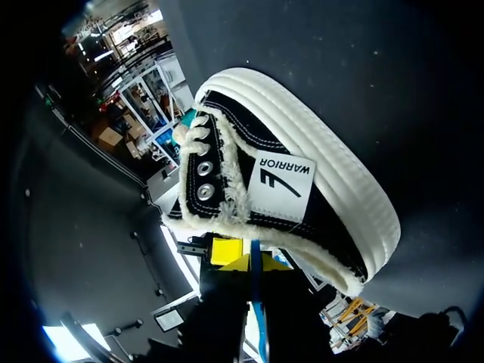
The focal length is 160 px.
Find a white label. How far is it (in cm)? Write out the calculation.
Location: (281, 178)
Opposite edges: (273, 216), (287, 155)
Apparent size = sqrt((287 - 273)^2 + (216 - 155)^2) = 63 px
True size: about 3.5 cm
Depth = focal length * true size / apparent size = 160 * 3.5 / 63 = 8.9 cm
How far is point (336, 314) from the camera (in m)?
2.185
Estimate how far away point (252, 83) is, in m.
0.107
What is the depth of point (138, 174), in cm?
324.0
